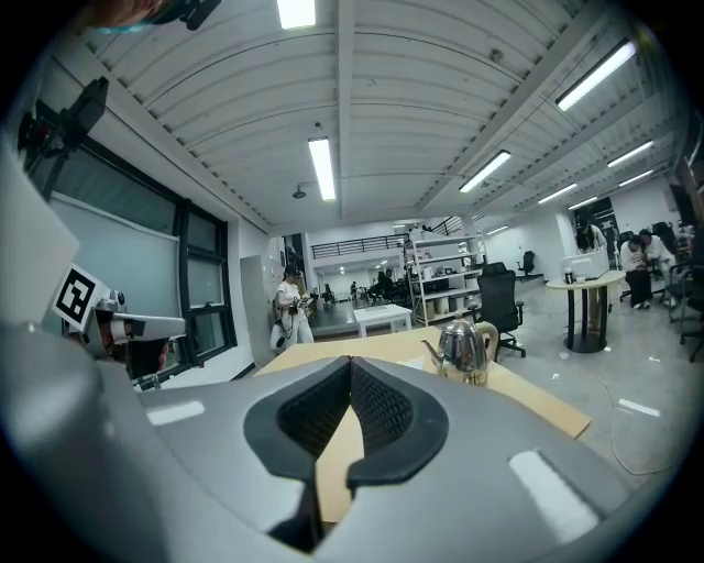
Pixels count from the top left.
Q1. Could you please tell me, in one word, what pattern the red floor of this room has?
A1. Grey

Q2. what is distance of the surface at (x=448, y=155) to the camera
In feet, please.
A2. 6.6

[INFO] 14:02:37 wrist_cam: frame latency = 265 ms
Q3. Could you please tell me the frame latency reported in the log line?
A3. 265 ms

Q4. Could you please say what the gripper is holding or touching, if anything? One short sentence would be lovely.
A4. The gripper isn't holding anything; its dark jaws are empty.

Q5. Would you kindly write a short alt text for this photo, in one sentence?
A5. A fisheye view from a gripper over a light wooden table in a bright, open workspace with people in the background.

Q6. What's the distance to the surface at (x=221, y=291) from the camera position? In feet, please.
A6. 7.5

